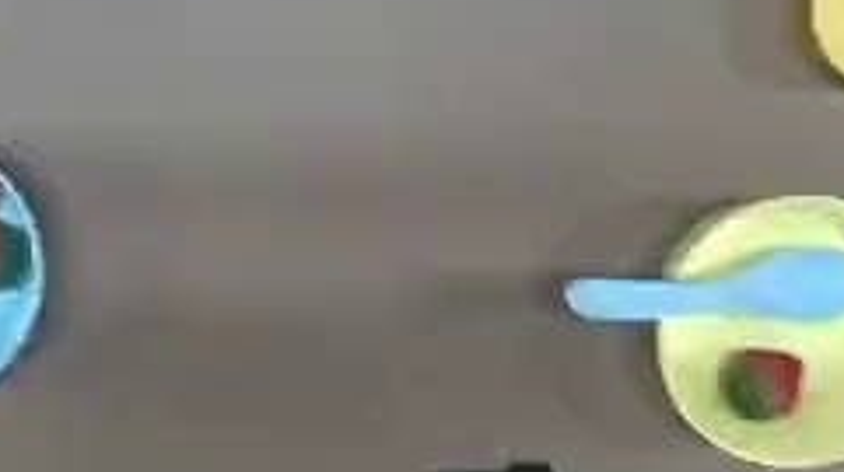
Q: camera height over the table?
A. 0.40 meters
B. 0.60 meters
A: B.
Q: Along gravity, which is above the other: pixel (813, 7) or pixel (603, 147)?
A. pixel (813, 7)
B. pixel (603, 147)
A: A.
